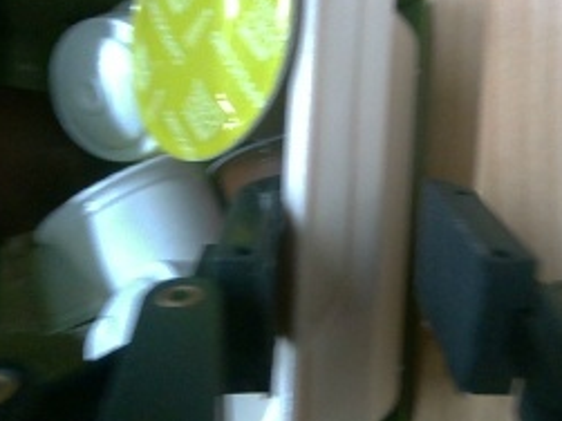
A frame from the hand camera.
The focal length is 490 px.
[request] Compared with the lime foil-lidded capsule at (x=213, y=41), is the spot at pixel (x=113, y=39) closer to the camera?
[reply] no
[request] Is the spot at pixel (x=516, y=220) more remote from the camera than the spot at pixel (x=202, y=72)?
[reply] yes
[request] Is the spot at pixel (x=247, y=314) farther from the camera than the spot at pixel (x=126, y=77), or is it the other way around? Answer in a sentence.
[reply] Of the spot at pixel (x=247, y=314) and the spot at pixel (x=126, y=77), the more distant from the viewpoint is the spot at pixel (x=126, y=77).
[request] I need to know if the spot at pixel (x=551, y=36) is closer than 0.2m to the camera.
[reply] yes
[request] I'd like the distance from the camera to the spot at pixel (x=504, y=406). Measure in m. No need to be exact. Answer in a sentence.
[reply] From the viewpoint of this photo, the spot at pixel (x=504, y=406) is 0.11m away.
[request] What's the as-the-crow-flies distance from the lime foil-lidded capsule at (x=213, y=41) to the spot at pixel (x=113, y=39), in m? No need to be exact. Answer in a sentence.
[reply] The 3D distance between the lime foil-lidded capsule at (x=213, y=41) and the spot at pixel (x=113, y=39) comes to 0.03m.
